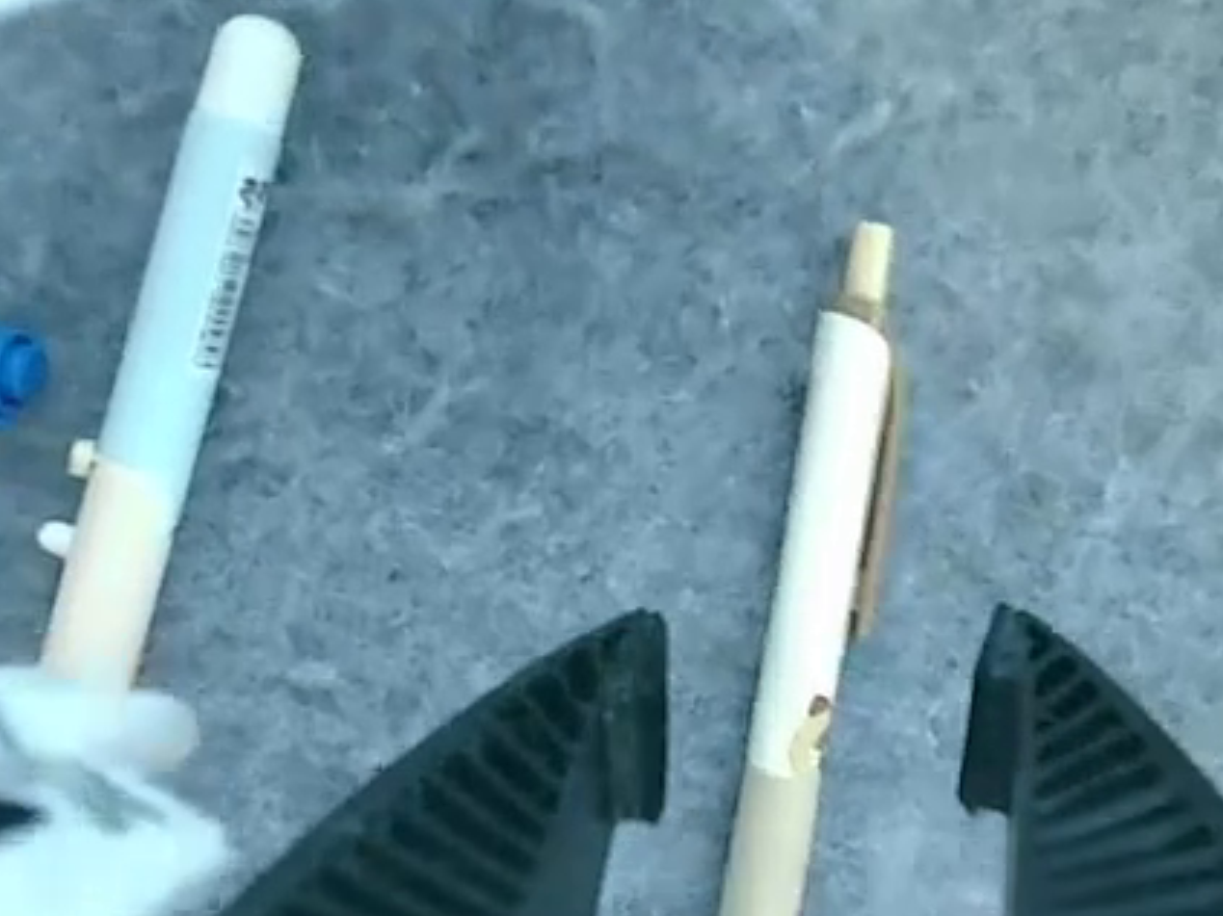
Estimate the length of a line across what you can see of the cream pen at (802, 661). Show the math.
Physical span ~ 1.2 cm
Opposite edges: (760, 654), (843, 668)
Apparent span = sqrt((843 - 760)**2 + (668 - 654)**2) = 84 px
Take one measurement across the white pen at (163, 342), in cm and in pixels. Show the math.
Physical span ~ 9.3 cm
Opposite edges: (69, 676), (255, 16)
Apparent span = sqrt((255 - 69)**2 + (676 - 16)**2) = 686 px
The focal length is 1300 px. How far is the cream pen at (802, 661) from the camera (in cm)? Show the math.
Distance = focal length * physical span / apparent span = 1300 * 1.2 / 84 = 18.6 cm
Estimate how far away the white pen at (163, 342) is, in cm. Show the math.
Distance = focal length * physical span / apparent span = 1300 * 9.3 / 686 = 17.6 cm
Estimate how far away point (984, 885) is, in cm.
18.9
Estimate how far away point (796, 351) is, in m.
0.186
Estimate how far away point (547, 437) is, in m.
0.185
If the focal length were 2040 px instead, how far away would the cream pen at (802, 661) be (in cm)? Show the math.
Distance = focal length * physical span / apparent span = 2040 * 1.2 / 84 = 29.1 cm
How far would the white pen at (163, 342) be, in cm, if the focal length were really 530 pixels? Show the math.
Distance = focal length * physical span / apparent span = 530 * 9.3 / 686 = 7.2 cm
